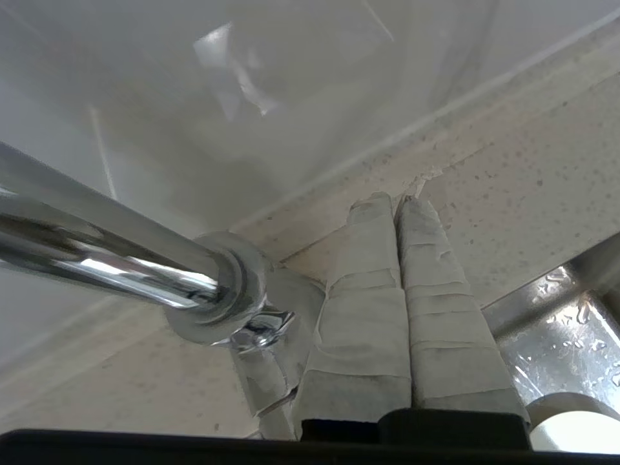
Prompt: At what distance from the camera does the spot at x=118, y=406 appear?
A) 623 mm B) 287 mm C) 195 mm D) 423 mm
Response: B

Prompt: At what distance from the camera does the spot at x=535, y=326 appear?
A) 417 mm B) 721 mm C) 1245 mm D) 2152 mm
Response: A

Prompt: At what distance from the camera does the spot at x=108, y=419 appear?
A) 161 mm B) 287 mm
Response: B

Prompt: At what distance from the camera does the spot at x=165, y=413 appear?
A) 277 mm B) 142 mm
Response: A

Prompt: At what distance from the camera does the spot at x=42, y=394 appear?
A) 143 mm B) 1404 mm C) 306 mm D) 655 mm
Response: C

